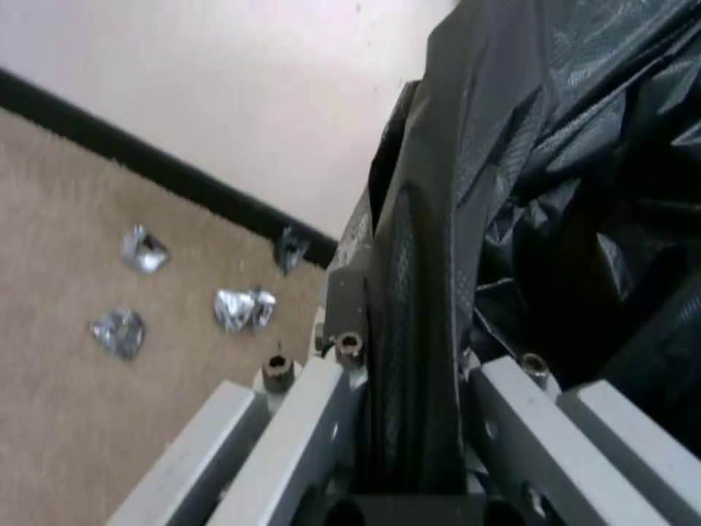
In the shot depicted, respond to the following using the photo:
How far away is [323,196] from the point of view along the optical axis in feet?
1.88

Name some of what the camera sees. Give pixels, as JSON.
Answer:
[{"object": "bag", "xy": [416, 314]}]

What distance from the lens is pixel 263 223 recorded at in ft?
2.00

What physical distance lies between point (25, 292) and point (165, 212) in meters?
0.19

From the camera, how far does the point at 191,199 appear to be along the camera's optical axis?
1.945 ft

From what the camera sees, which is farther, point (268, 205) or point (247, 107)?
point (268, 205)

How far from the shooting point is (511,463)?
0.08 metres

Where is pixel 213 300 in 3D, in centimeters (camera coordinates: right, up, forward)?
(-20.7, -4.0, 53.6)

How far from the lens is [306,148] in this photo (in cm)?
52.5

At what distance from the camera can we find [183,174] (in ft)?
1.88

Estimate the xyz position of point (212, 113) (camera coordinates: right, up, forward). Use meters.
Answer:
(-0.198, 0.163, 0.509)

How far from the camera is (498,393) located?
8.5 centimetres

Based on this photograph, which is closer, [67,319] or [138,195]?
[67,319]

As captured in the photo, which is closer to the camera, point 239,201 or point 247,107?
point 247,107

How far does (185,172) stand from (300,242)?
202 millimetres

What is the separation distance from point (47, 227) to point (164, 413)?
266mm

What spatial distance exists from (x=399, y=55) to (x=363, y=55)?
0.04m

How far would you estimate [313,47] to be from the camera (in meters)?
0.44
